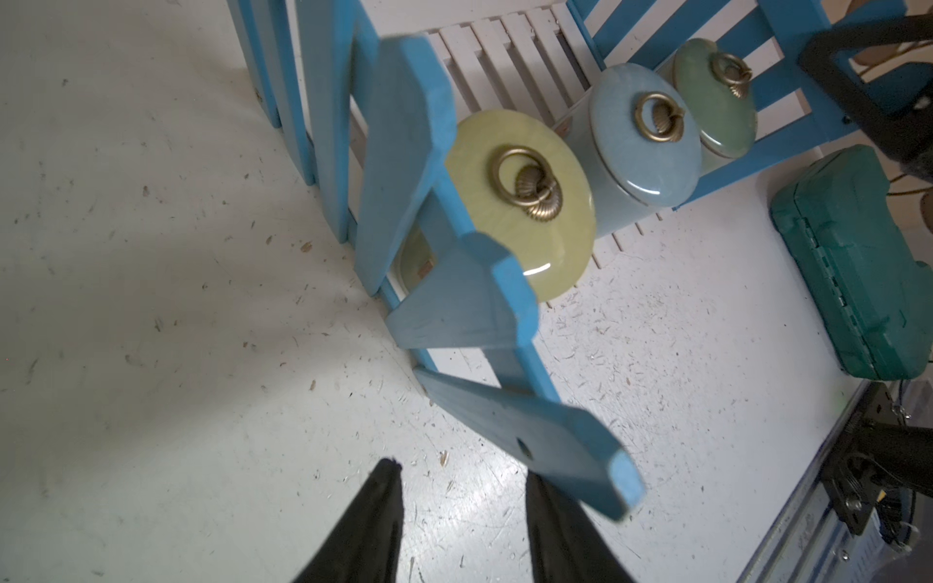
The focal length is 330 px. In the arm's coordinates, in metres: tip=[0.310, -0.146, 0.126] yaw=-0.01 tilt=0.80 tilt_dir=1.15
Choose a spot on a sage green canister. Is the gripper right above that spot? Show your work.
Sage green canister: pixel (711, 77)
Spot straight below the gripper: (395, 423)
Error right in the picture ≈ 0.166 m
Error up in the picture ≈ 0.195 m
Picture right, in the arm's axes = (cos(yaw), sin(yaw)) = (cos(-0.01), sin(-0.01)) = (1.000, -0.010)
Picture up, in the arm's axes = (-sin(yaw), cos(yaw)) = (0.010, 1.000)
Move = error right * picture right + error up * picture up = 0.166 * (1.000, -0.010) + 0.195 * (0.010, 1.000) = (0.168, 0.193) m
New position = tip + move = (0.310, -0.146) + (0.168, 0.193) = (0.478, 0.047) m
Length of the move = sqrt(0.168^2 + 0.193^2) = 0.256 m
Lined up (within 0.02 m)? 0.256 >= 0.02, so no
